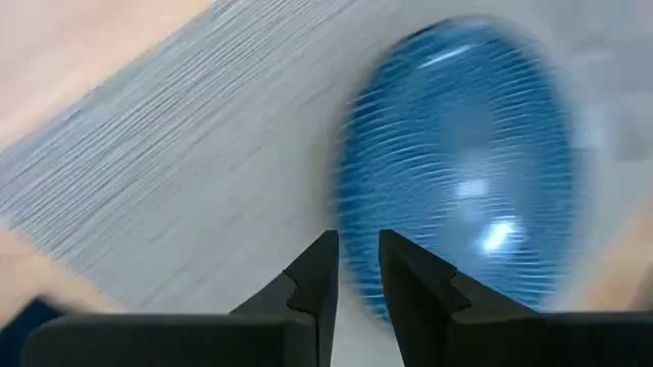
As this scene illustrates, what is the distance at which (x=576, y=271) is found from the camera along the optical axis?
0.32 metres

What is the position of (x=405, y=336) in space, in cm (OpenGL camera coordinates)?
(1.8, -3.6, -7.9)

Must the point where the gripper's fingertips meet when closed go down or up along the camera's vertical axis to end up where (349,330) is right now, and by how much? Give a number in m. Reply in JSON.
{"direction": "down", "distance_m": 0.081}

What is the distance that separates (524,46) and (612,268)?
0.820 ft

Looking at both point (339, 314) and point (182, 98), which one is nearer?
point (182, 98)

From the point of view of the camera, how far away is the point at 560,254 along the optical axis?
0.31 m

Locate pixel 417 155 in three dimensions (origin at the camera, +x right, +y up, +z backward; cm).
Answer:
(6.5, 2.3, -24.2)

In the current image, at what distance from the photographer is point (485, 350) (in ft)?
0.15

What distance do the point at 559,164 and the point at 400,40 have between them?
0.621 feet

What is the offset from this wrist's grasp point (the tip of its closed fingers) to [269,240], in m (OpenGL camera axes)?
(-0.047, -0.014, -0.097)

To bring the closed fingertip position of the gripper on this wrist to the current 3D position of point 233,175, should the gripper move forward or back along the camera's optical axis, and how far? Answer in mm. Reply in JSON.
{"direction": "forward", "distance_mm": 87}

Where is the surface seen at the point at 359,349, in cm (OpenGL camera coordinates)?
(2.1, -11.5, -23.3)

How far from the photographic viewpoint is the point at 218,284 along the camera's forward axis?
19.3cm

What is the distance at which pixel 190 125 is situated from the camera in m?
0.19

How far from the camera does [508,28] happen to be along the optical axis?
0.952ft

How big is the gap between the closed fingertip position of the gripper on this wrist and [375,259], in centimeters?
12.5

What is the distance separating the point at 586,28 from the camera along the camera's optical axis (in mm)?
324

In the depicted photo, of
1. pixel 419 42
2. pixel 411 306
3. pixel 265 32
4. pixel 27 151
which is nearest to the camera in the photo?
pixel 411 306

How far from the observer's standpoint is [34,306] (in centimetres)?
15.8

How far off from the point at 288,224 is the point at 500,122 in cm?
19.3

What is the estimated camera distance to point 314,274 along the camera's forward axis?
0.07 metres

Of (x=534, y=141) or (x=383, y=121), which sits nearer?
(x=383, y=121)

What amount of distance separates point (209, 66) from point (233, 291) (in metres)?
0.13

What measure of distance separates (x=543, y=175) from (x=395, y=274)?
272 millimetres

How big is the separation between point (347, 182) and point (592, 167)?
27.4 centimetres

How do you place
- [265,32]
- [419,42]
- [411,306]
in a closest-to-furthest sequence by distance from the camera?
1. [411,306]
2. [265,32]
3. [419,42]

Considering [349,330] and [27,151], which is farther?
[349,330]
